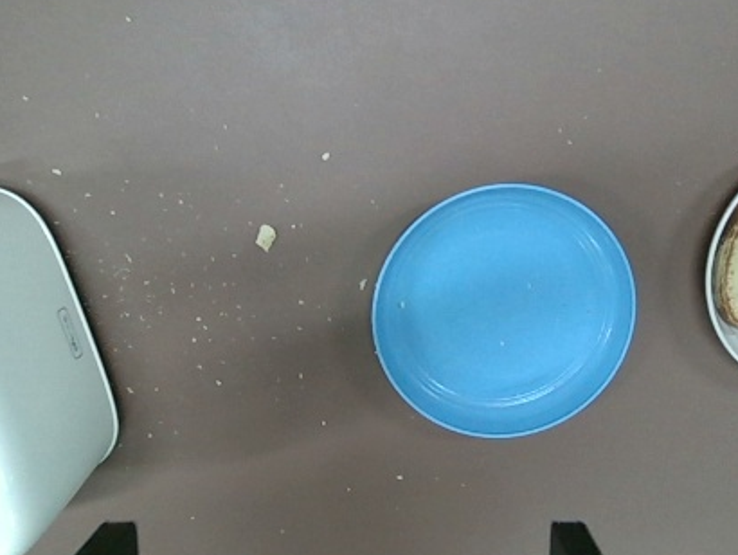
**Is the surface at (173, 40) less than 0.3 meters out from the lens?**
No.

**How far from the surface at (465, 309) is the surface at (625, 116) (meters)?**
0.186 meters.

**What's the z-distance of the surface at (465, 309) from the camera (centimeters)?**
53.6 centimeters.

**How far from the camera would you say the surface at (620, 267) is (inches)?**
20.4 inches.

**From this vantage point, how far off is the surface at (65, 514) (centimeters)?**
58.4 centimeters.

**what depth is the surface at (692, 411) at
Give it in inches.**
22.2 inches.

